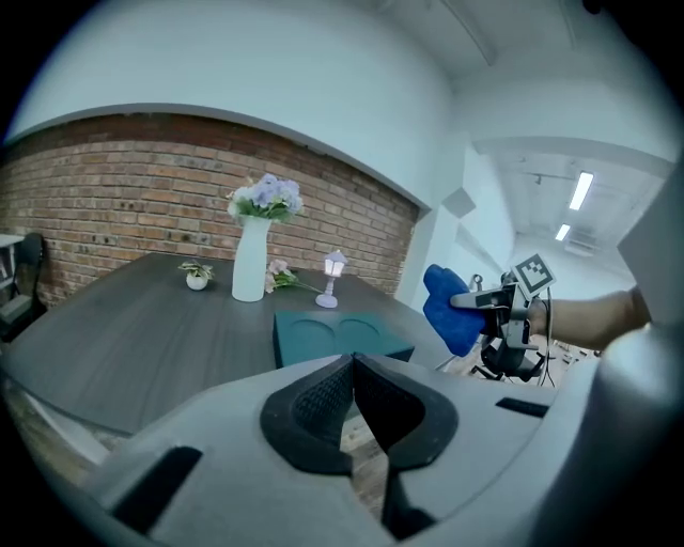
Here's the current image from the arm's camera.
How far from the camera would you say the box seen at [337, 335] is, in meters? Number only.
0.266
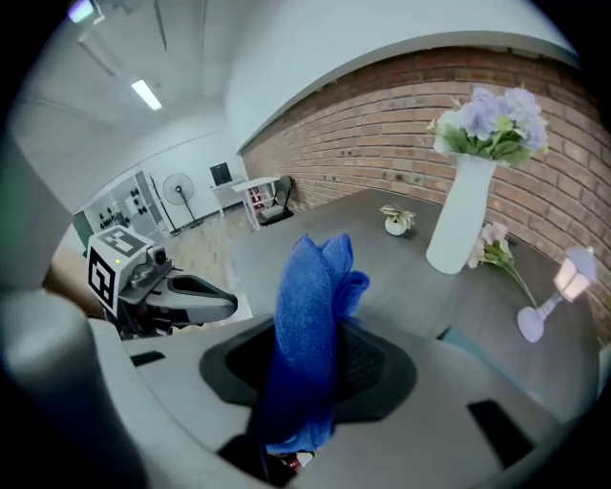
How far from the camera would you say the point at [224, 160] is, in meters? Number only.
3.191
